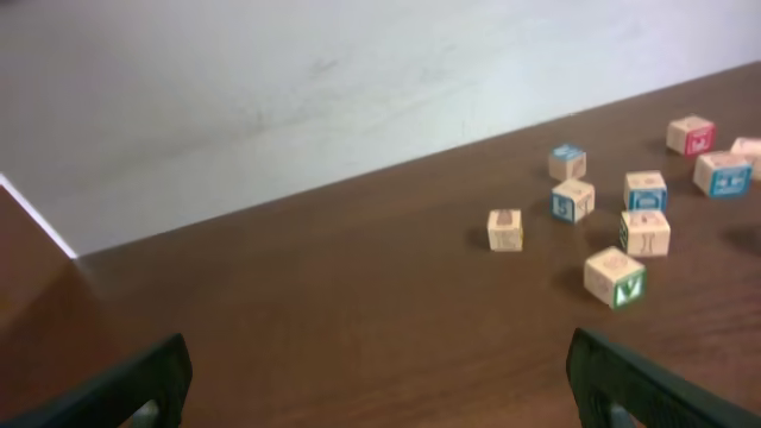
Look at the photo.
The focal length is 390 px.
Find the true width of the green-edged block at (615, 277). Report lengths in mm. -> 50 millimeters
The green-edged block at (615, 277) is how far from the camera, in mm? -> 295 millimeters
